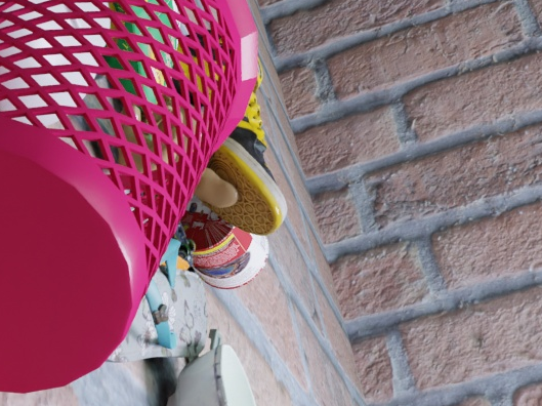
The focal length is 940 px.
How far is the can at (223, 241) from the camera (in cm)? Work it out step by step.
Edges: (181, 220), (265, 266)
Actual span: about 10.1 cm
Span in pixels = sqrt((265 - 181)^2 + (266 - 220)^2) = 96 px
Depth = focal length * actual span / span in pixels = 940 * 10.1 / 96 = 98.9 cm
